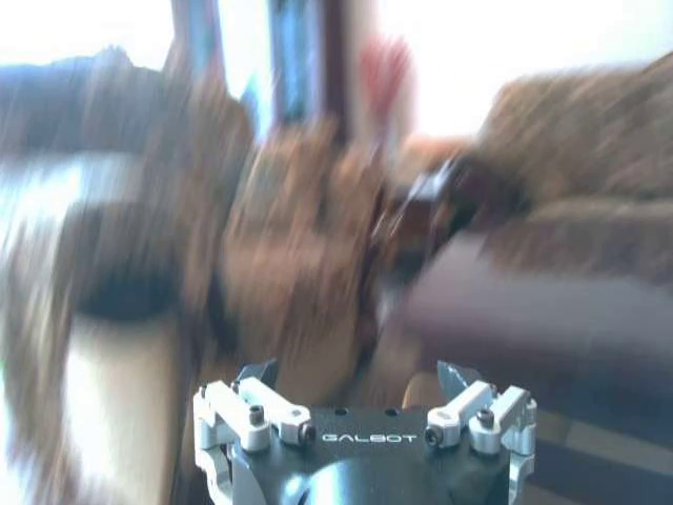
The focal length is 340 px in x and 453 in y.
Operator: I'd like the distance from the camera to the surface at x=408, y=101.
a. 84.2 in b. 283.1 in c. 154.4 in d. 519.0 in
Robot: a
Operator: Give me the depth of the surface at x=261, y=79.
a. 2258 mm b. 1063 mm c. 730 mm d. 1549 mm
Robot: a
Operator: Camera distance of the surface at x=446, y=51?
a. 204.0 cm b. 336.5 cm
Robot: a
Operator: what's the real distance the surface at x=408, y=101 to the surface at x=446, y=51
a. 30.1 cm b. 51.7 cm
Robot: a
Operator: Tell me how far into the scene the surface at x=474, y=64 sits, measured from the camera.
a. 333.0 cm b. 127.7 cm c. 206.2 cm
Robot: c
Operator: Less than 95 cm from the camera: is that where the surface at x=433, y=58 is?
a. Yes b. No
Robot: b
